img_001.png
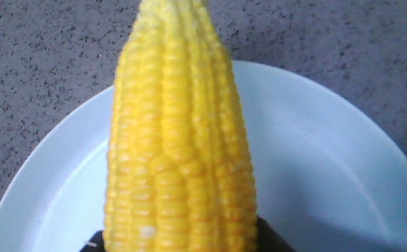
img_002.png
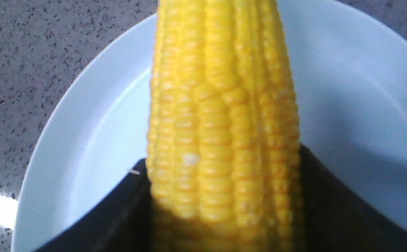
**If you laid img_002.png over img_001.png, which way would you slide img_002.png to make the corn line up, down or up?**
down

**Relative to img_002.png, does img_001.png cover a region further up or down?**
up

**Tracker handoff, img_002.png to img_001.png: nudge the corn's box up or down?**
down

